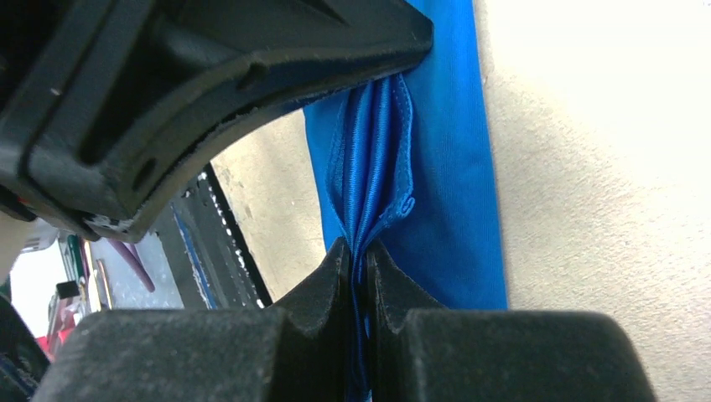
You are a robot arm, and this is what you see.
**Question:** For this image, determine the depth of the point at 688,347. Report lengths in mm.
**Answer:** ~101 mm

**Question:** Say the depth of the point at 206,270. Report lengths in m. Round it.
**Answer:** ~0.29 m

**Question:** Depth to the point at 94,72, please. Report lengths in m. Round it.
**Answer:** ~0.06 m

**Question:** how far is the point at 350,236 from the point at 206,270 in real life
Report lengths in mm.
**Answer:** ~199 mm

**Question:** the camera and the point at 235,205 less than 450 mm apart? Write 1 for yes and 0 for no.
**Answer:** 1

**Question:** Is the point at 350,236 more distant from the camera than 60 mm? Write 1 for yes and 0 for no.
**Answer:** 1

